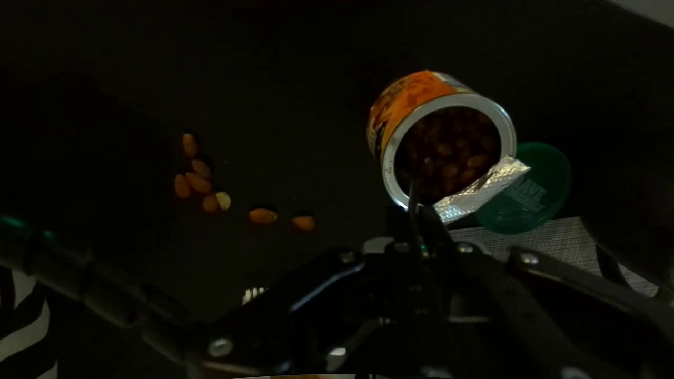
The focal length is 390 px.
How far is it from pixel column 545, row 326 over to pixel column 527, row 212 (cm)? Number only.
27.9
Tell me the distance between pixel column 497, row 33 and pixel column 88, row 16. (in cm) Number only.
26.3
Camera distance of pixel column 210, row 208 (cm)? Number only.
30.8
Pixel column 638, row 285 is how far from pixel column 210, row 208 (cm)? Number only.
43.9
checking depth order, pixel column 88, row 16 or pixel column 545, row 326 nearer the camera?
pixel column 545, row 326
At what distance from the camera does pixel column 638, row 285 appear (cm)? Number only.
40.9
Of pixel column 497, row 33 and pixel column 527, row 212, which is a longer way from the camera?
pixel column 527, row 212
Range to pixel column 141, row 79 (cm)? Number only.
25.6
